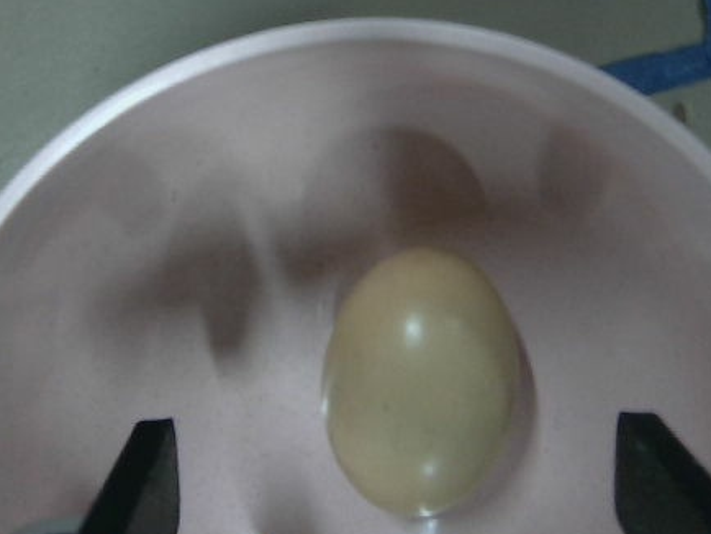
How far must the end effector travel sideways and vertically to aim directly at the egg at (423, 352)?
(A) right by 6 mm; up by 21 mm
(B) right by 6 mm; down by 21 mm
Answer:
(A) right by 6 mm; up by 21 mm
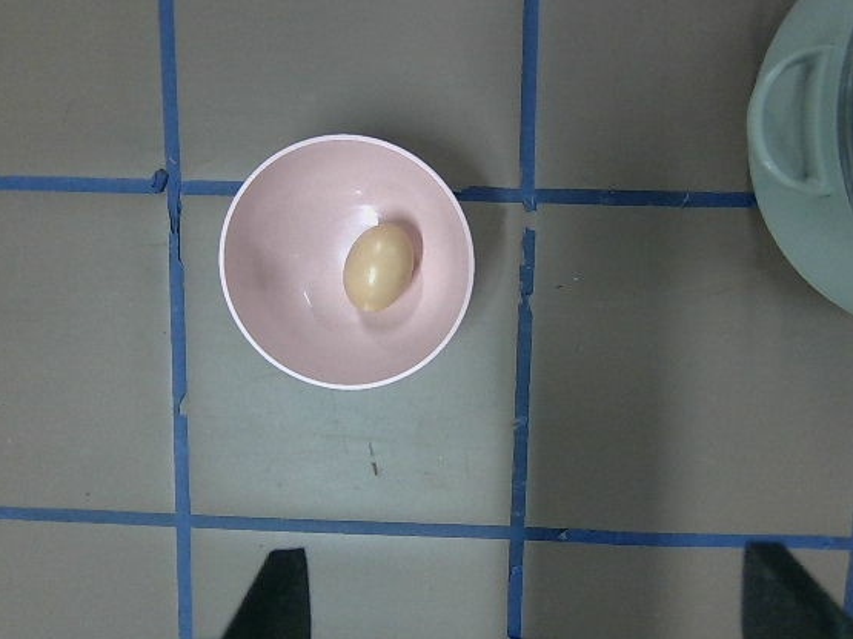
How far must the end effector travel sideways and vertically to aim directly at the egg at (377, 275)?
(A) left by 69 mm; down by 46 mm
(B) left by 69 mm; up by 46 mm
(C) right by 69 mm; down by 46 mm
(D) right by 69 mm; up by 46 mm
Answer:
(B) left by 69 mm; up by 46 mm
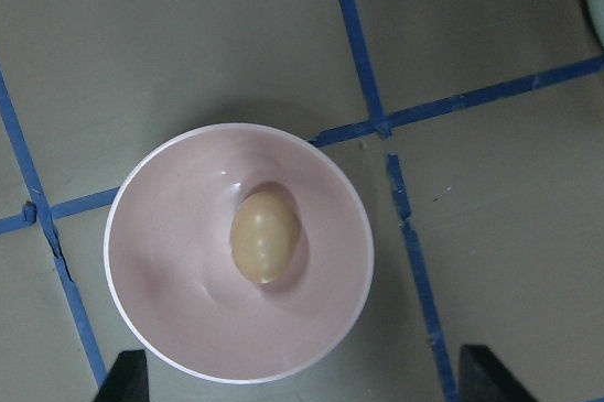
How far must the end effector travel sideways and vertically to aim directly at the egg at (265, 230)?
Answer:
left by 10 mm; up by 8 mm
